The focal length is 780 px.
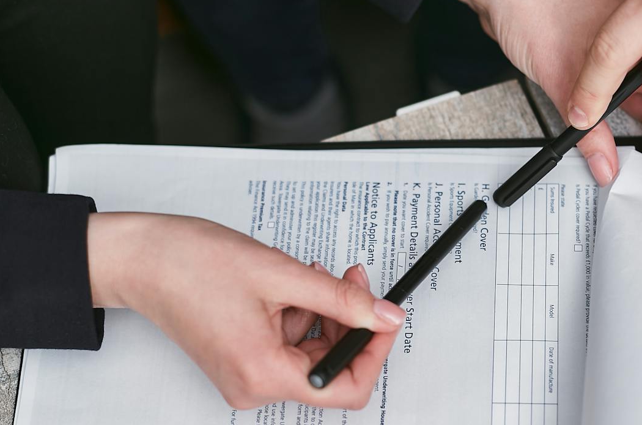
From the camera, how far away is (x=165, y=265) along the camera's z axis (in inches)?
22.0

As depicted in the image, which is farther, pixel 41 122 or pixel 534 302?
pixel 41 122

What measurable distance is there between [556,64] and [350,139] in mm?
189

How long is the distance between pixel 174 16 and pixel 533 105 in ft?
3.47

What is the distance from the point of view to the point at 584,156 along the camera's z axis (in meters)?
0.61

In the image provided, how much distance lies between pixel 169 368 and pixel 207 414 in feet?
0.16

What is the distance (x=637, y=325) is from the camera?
50 cm

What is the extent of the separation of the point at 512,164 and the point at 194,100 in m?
0.97

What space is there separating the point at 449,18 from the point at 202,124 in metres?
0.52

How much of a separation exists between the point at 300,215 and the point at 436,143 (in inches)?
5.2

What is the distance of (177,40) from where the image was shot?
1.57m

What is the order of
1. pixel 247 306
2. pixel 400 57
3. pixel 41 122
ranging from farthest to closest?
pixel 400 57, pixel 41 122, pixel 247 306

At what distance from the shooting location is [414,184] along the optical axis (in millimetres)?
629

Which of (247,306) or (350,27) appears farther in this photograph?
(350,27)

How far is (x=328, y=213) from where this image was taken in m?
0.63

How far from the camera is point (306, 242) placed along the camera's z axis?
62 centimetres

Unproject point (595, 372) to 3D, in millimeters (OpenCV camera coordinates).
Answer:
(186, 107, 506)

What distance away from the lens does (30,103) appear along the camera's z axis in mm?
913

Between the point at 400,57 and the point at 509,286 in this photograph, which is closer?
the point at 509,286

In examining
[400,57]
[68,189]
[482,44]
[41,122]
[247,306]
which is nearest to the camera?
[247,306]

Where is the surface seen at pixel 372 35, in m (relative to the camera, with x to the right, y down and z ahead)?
(0.10, -0.33, 1.48)

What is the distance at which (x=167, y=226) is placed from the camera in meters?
0.58

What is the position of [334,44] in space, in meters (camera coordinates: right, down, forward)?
(0.03, -0.31, 1.47)
